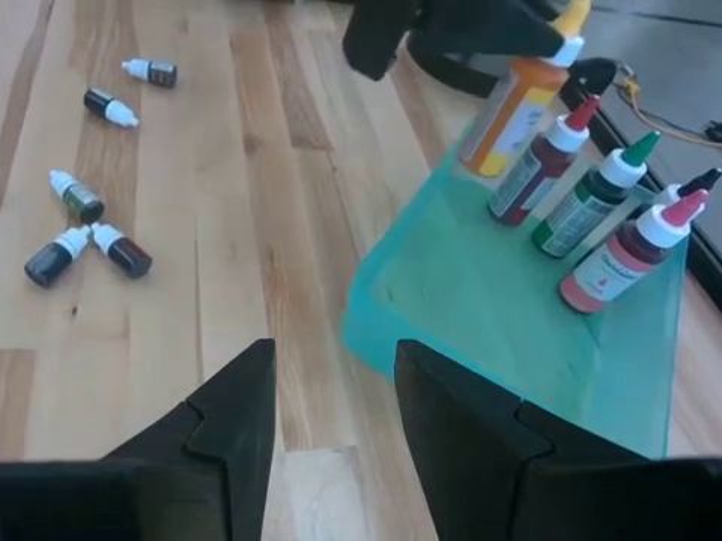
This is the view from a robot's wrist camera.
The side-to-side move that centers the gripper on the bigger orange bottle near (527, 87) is 132 mm right.
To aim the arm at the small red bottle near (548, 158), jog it 188 mm right and 7 mm up.
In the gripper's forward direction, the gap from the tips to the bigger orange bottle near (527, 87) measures 218 mm.
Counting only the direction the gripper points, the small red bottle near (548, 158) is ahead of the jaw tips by 287 mm.
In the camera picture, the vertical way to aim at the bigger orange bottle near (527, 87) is up.
